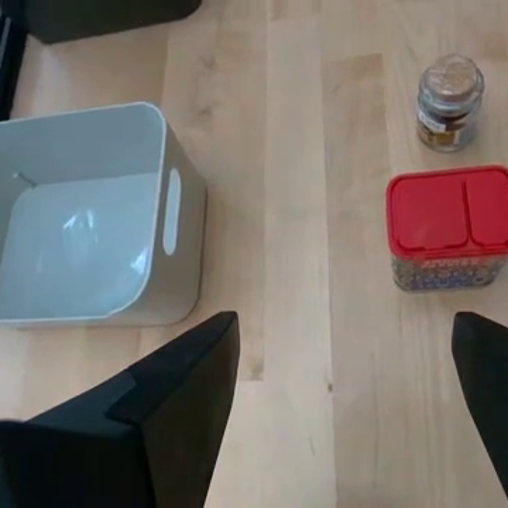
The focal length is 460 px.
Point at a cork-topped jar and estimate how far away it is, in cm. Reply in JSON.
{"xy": [449, 100], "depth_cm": 27.8}
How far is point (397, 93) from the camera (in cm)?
34.8
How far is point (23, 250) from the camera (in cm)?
37.4
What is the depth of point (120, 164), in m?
0.358
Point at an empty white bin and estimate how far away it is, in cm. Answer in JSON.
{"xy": [34, 219], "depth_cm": 38.0}
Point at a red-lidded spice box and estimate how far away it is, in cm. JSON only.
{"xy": [456, 227], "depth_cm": 22.7}
